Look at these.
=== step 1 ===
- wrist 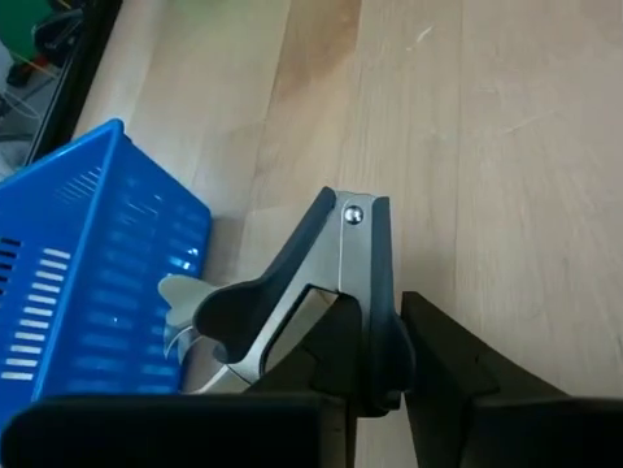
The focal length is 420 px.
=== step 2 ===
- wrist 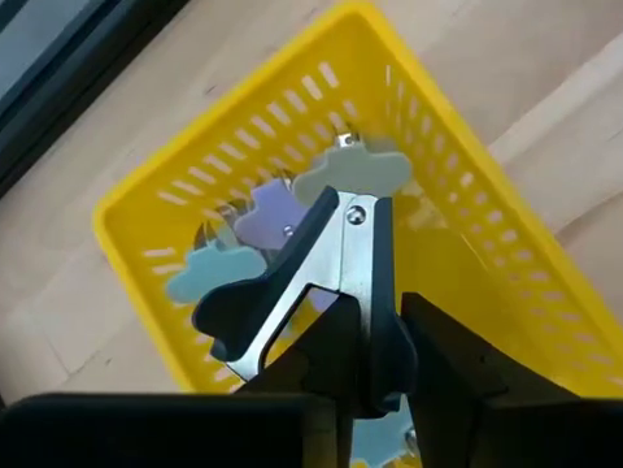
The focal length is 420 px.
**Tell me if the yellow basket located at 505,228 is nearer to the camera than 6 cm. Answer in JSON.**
{"value": false}

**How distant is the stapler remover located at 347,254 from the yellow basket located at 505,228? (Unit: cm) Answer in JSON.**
{"value_cm": 5.2}

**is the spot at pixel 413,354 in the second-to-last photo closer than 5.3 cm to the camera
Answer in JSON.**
{"value": false}

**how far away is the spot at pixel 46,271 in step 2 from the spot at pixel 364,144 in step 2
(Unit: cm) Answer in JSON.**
{"value_cm": 17.9}

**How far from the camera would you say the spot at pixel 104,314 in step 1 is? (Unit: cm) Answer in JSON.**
{"value_cm": 14.1}

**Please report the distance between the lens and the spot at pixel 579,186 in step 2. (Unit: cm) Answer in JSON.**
{"value_cm": 15.4}

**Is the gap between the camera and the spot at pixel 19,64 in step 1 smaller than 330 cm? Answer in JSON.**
{"value": false}

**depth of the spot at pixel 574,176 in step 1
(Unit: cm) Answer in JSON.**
{"value_cm": 10.6}

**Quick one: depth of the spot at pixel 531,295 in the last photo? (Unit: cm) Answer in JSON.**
{"value_cm": 13.8}

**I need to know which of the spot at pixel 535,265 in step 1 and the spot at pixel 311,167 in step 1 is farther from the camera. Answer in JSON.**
{"value": "spot at pixel 311,167 in step 1"}

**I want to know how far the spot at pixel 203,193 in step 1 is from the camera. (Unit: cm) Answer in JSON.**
{"value_cm": 21.2}

